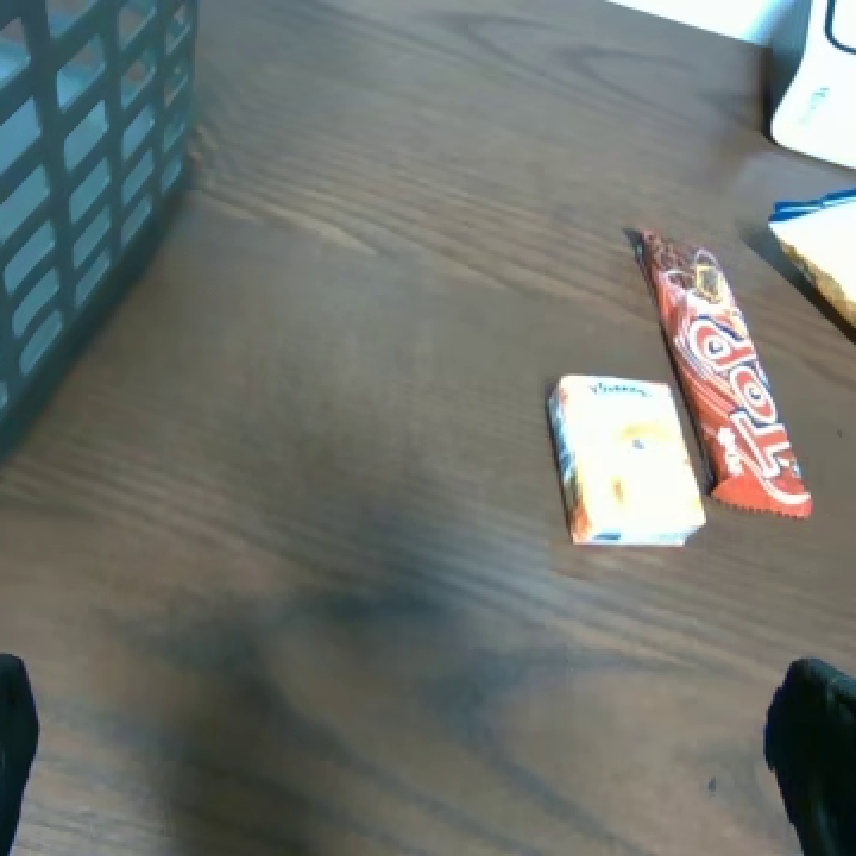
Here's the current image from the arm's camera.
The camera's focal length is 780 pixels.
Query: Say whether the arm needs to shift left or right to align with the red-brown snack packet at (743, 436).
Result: Looks like right.
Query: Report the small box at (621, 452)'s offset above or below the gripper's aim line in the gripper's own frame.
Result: Move the gripper 0.084 m down.
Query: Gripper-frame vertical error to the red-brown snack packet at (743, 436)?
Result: You'd move 0.088 m down.
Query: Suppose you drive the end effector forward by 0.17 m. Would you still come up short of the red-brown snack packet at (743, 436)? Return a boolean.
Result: true
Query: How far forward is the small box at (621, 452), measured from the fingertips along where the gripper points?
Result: About 0.225 m.
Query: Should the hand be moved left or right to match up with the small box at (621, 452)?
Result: I'd say right.
